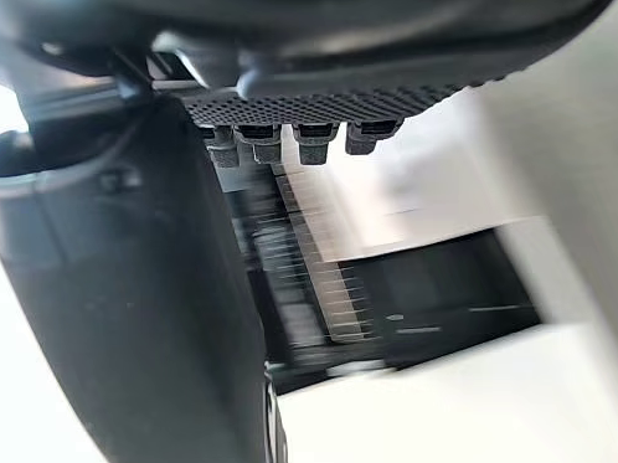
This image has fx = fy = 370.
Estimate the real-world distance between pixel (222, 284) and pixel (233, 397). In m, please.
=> 0.020m.
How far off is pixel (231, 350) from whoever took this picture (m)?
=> 0.062m.
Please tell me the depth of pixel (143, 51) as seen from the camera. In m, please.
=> 0.046m.
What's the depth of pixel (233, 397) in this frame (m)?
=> 0.063m.
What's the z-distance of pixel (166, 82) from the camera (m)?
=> 0.059m.
